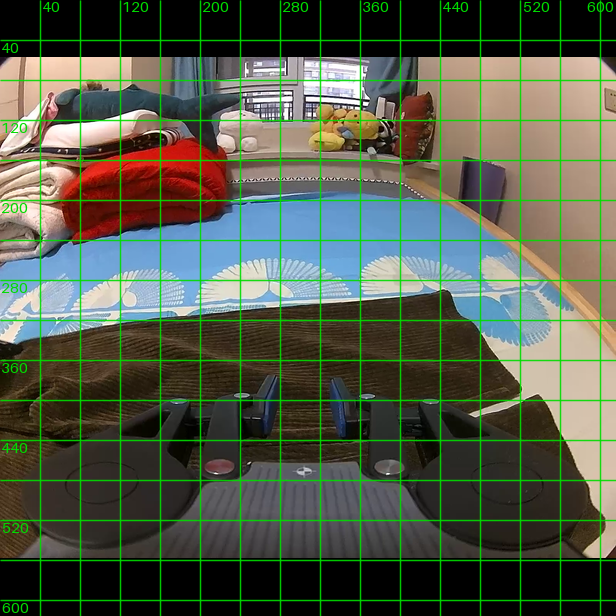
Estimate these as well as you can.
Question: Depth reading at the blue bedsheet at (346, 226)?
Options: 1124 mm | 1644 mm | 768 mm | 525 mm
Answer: 768 mm

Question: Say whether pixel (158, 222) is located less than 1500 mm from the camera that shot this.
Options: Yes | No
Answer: Yes

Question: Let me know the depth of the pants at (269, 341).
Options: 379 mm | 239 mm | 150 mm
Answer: 379 mm

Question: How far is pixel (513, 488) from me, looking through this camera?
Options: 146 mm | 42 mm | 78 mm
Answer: 42 mm

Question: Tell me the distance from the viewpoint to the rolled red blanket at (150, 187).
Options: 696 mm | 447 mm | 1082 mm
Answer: 696 mm

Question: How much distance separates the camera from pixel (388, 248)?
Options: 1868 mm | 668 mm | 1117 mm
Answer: 668 mm

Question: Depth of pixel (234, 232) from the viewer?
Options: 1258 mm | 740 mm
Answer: 740 mm

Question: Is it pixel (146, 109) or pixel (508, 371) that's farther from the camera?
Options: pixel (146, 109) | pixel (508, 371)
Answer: pixel (146, 109)

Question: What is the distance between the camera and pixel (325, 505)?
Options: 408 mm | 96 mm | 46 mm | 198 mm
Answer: 46 mm

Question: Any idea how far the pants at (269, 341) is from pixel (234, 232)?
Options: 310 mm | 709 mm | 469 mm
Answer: 469 mm

